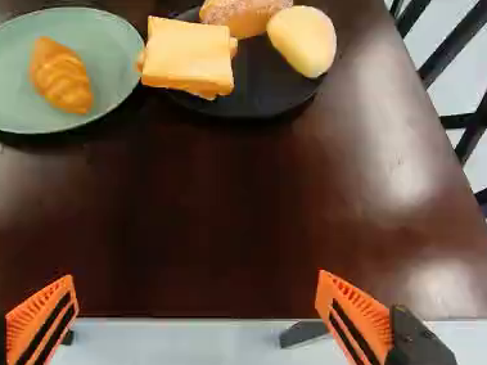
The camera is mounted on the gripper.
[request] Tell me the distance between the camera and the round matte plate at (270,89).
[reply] Approximately 16.1 inches.
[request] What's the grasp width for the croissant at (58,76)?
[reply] About 3.5 inches, judging by the image.
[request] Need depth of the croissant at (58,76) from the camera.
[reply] Roughly 14.8 inches.
